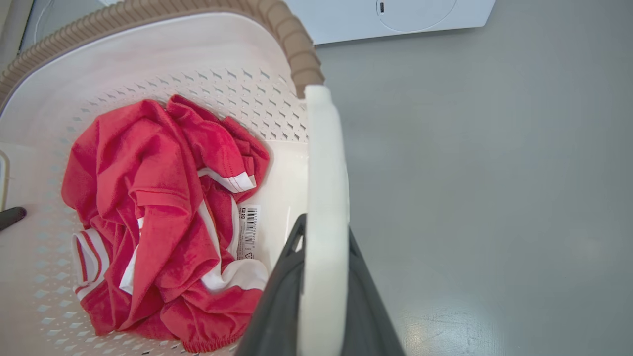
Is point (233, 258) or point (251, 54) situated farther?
point (233, 258)

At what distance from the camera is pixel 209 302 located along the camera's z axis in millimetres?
198

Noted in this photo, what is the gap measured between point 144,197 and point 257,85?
0.361ft

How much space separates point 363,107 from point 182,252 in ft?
0.695

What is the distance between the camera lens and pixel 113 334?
7.92 inches

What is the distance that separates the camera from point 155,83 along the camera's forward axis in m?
0.161

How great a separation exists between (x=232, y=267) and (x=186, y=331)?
0.194 feet

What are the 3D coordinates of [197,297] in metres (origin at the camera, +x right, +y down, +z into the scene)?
(-0.098, 0.100, 0.198)

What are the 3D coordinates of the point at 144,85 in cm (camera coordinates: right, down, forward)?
(-11.8, -6.3, 16.3)

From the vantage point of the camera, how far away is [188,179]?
182mm

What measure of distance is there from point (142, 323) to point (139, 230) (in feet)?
0.299

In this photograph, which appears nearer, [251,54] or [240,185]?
[251,54]

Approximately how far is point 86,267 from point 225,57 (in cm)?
21.6

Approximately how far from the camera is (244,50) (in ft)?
0.404

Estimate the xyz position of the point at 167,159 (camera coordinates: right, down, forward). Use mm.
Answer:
(-106, -12, 172)

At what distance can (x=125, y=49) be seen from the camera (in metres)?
0.127

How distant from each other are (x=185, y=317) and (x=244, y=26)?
0.216 meters

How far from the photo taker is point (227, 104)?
0.178 metres

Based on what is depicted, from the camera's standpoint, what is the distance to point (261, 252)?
0.804ft

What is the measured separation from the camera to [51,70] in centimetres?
13.7

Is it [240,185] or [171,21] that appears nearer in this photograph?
[171,21]
